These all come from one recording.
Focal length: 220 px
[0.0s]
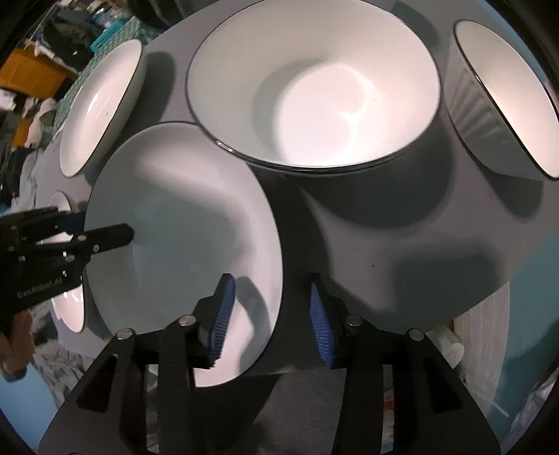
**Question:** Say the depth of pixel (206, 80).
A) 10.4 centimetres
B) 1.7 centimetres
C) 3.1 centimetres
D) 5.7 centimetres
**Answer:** A)

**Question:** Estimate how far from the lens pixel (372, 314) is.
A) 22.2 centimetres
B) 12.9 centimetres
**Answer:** B)

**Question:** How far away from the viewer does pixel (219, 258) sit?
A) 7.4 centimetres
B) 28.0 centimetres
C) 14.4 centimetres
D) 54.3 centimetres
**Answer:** C)

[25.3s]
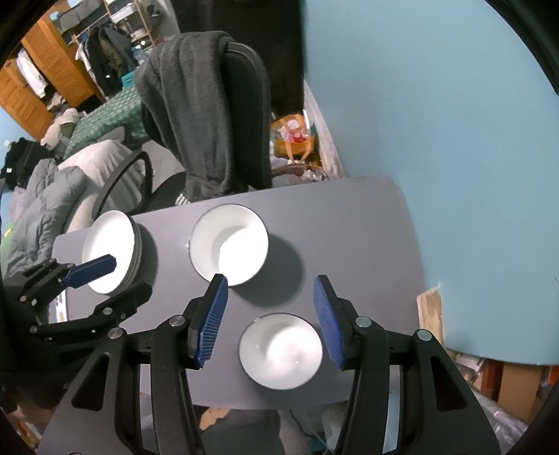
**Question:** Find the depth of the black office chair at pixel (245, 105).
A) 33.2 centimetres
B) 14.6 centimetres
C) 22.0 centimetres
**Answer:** A)

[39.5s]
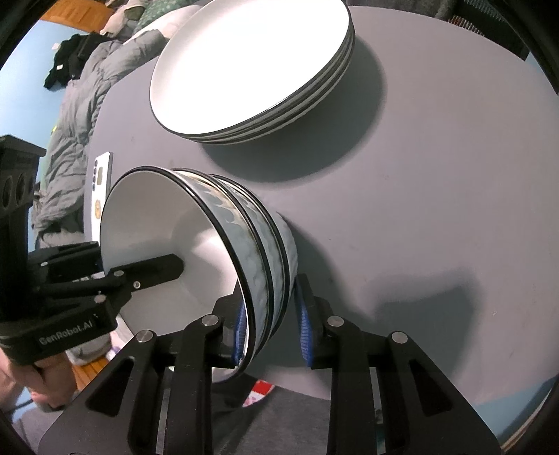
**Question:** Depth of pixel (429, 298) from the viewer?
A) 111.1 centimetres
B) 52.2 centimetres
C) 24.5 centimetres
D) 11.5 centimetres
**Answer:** D)

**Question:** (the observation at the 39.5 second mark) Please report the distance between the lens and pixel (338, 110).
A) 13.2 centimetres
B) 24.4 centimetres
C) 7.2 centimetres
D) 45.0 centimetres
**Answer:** A)

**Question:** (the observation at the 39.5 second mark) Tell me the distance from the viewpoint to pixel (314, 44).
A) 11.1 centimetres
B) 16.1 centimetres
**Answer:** A)

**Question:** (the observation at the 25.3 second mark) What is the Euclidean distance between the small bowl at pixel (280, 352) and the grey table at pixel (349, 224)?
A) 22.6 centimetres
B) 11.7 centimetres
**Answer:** A)

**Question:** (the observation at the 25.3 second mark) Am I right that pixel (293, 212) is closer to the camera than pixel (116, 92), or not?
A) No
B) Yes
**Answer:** B)

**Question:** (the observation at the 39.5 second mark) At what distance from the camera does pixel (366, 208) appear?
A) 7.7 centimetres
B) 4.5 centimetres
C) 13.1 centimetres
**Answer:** C)

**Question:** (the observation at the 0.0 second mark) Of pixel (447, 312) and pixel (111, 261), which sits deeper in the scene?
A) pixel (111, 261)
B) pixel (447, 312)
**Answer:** A)

